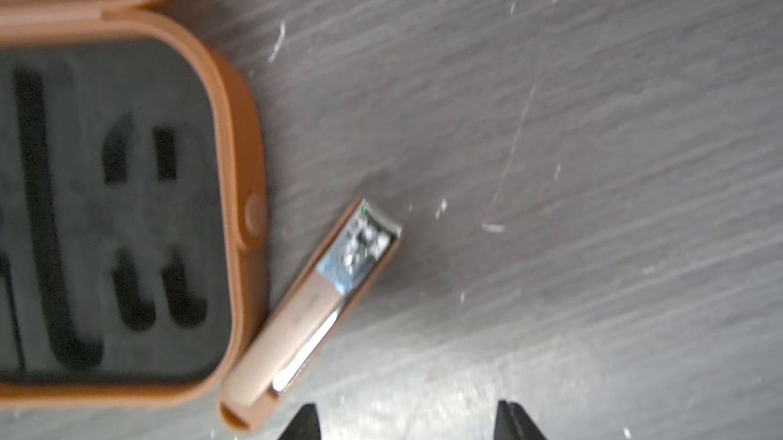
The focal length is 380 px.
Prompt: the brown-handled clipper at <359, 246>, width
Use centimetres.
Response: The brown-handled clipper at <359, 246>: about 1.7 centimeters.

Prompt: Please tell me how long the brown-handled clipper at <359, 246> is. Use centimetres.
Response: Approximately 8.6 centimeters.

